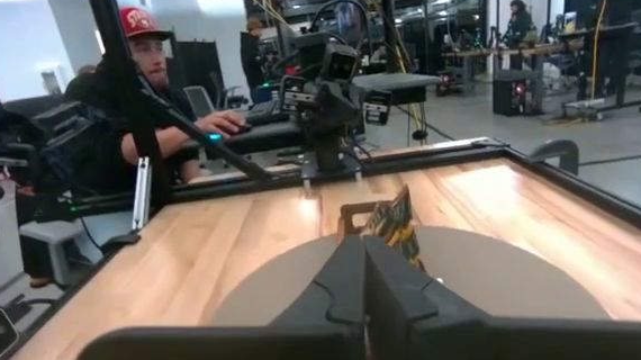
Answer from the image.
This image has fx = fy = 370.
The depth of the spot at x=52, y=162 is 76.5 cm.
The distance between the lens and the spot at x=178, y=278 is 48.0 cm.
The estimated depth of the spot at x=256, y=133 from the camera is 106.1 cm.
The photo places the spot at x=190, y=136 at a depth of 72.7 cm.
